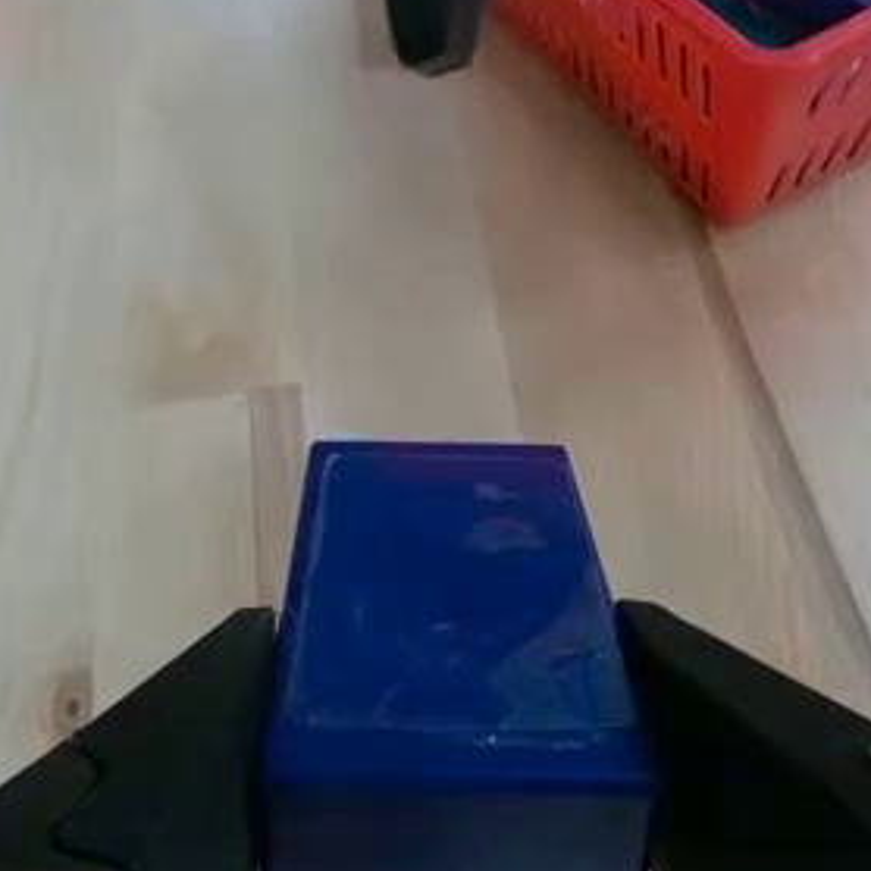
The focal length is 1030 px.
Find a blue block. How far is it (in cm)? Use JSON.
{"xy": [458, 756], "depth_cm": 8.5}
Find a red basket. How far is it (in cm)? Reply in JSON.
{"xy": [753, 117], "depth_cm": 19.1}
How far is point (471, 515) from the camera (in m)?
0.115
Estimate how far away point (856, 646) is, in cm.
17.6
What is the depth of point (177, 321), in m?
0.237
